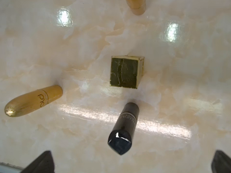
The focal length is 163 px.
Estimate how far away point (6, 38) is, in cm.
22.2
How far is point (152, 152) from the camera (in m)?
0.209
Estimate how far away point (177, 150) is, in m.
0.205
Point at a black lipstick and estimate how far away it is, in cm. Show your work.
Position in the image: (124, 126)
Endpoints: (115, 123), (134, 132)
Apparent size = sqrt((134 - 115)^2 + (132 - 123)^2) = 21 px
True size ≈ 1.9 cm
Distance = focal length * true size / apparent size = 163 * 1.9 / 21 = 14.7 cm
